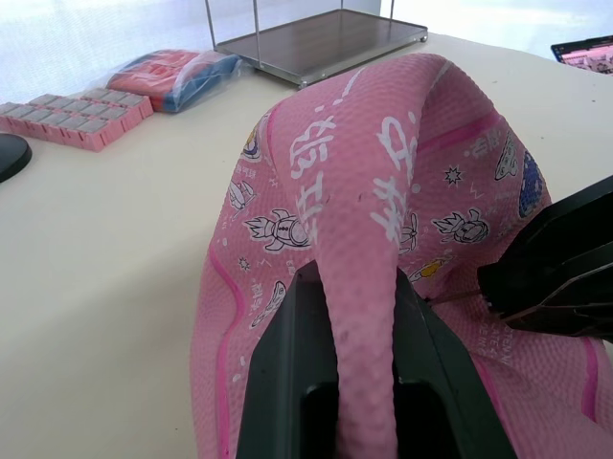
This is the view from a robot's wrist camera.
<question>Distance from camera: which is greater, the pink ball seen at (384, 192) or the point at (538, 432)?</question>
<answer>point at (538, 432)</answer>
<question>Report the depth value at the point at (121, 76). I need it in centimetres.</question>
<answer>43.9</answer>
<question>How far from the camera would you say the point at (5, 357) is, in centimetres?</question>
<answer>19.8</answer>
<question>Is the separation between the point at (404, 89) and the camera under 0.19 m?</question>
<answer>yes</answer>
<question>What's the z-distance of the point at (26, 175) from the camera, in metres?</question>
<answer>0.335</answer>
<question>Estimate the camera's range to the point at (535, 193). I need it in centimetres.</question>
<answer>13.1</answer>
